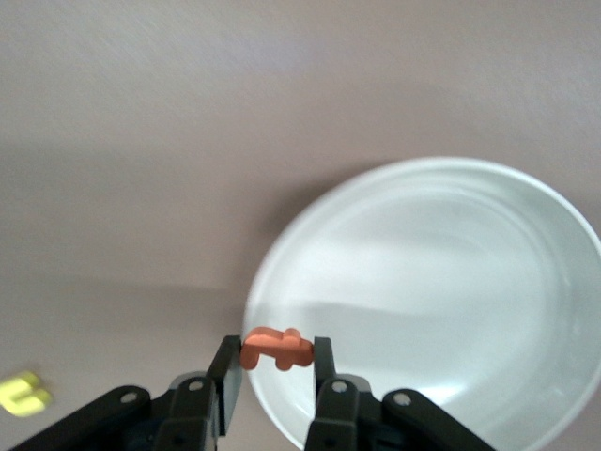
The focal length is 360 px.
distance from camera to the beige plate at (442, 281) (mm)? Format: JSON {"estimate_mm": 210}
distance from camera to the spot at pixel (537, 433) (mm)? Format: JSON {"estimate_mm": 218}
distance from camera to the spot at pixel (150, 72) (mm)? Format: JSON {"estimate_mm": 187}
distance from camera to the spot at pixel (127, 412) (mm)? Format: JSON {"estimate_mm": 103}
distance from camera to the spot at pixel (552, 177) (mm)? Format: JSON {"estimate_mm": 198}
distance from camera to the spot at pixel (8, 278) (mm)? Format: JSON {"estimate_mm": 219}
